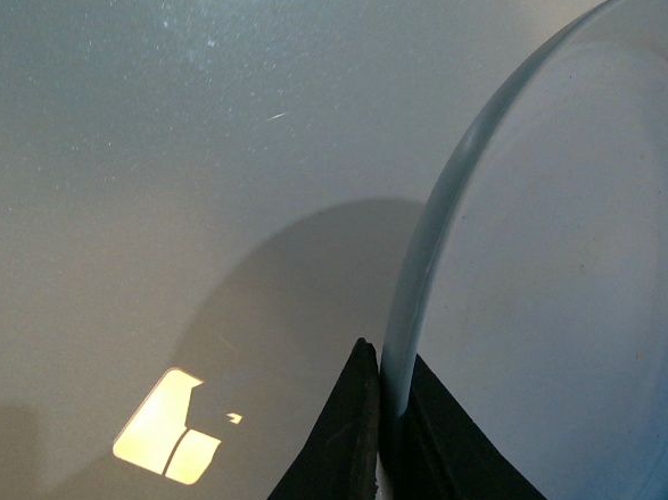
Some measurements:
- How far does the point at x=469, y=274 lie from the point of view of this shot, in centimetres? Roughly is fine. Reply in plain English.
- Measured from the camera, the point at x=469, y=274 is 12 centimetres away.
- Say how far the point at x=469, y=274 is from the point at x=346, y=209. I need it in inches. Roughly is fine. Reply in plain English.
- The segment joining the point at x=469, y=274 and the point at x=346, y=209 has a length of 4 inches.
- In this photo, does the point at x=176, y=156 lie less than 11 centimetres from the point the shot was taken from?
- No
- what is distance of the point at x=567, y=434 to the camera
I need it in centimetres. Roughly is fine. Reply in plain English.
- Measured from the camera, the point at x=567, y=434 is 16 centimetres away.
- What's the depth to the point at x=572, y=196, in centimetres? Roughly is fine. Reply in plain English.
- The camera is separated from the point at x=572, y=196 by 14 centimetres.
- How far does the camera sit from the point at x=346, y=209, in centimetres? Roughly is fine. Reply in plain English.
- From the viewpoint of this photo, the point at x=346, y=209 is 20 centimetres away.
